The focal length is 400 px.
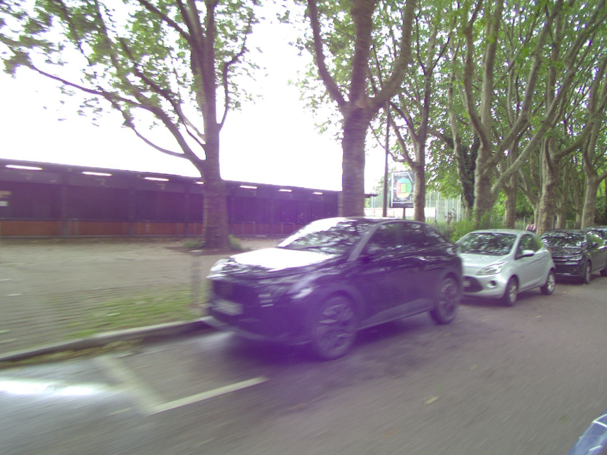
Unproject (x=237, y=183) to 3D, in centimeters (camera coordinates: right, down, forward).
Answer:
(-388, -249, 2325)

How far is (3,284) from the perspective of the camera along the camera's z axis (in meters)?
7.11

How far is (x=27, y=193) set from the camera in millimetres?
17913

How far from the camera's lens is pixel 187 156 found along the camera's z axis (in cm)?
1435

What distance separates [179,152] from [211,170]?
4.27 ft

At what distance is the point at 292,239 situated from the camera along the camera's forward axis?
590 cm

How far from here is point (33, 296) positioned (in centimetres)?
639

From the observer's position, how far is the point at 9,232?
17480 mm

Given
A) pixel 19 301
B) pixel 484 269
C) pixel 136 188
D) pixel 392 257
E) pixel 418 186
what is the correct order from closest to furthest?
pixel 392 257, pixel 19 301, pixel 484 269, pixel 136 188, pixel 418 186

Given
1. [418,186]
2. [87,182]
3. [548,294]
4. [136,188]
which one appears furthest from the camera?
[418,186]

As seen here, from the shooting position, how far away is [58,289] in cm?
702

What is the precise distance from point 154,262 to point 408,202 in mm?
23727

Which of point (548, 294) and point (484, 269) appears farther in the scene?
point (548, 294)

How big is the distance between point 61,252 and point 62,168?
7.06 metres

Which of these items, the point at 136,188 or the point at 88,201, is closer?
the point at 88,201

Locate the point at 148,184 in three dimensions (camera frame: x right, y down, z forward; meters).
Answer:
(-8.05, -2.13, 20.26)

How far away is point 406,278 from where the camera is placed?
5.55 metres

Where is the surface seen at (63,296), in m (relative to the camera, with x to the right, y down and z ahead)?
(-4.10, 1.14, 6.60)

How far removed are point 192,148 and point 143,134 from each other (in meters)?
2.06

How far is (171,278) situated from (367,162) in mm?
5265

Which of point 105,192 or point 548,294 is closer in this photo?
point 548,294

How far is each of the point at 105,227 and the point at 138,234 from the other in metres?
1.77

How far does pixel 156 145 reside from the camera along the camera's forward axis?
13.8 m
